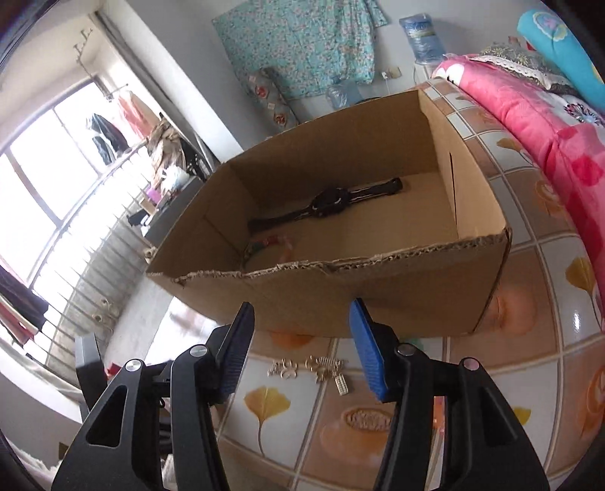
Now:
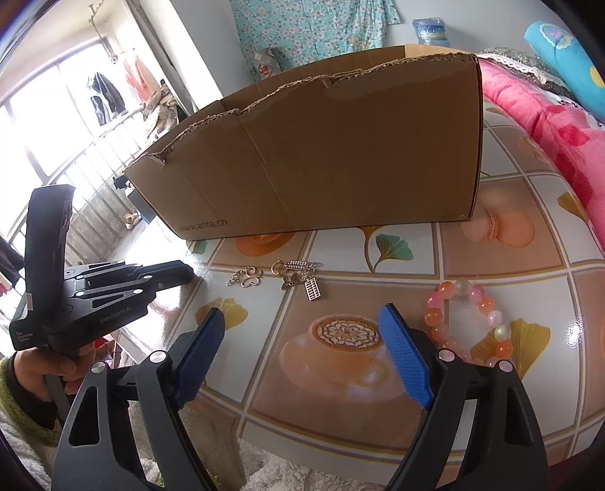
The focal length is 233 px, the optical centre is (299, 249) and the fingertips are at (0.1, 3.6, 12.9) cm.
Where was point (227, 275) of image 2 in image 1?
[266, 365]
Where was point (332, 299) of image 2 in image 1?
[358, 393]
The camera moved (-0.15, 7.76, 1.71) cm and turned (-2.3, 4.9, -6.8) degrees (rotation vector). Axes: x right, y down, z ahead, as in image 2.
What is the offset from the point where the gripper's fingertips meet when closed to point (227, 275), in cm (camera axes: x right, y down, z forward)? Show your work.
Match in image 1: (266, 365)
Lens distortion: too large to triangulate
Depth by eye ≈ 19.0 cm
Right of the camera ≈ -6.1 cm
Down from the camera ≈ 2.1 cm
Offset = (right, down, depth) - fingertips = (-6.1, 2.1, 19.0) - (0.1, 3.6, 12.9) = (-6.2, -1.5, 6.1) cm
Would the fingertips close on that exact spot? no
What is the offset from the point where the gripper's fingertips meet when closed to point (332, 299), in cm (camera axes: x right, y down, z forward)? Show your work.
Match in image 1: (358, 393)
Lens distortion: too large to triangulate
Depth by eye ≈ 14.0 cm
Right of the camera = (x - centre x) * depth / focal length = (332 - 299) * 14.0 / 233 = 2.0 cm
Down from the camera = (y - centre y) * depth / focal length = (299 - 249) * 14.0 / 233 = 3.0 cm
Offset = (right, down, depth) - fingertips = (2.0, 3.0, 14.0) - (0.1, 3.6, 12.9) = (1.9, -0.6, 1.1) cm
Would the fingertips close on that exact spot? maybe
